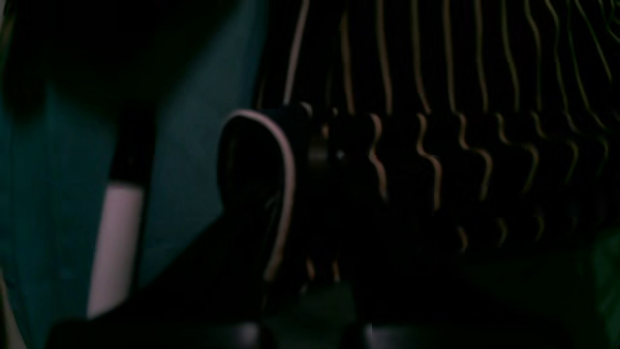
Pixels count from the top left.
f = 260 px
Relative to the camera, the spot at pixel (53, 198) sits at a depth of 5.0 in.
The camera depth at the spot at pixel (127, 205) is 4.9 in.
The spot at pixel (173, 195) appears at a camera distance of 5.6 in.
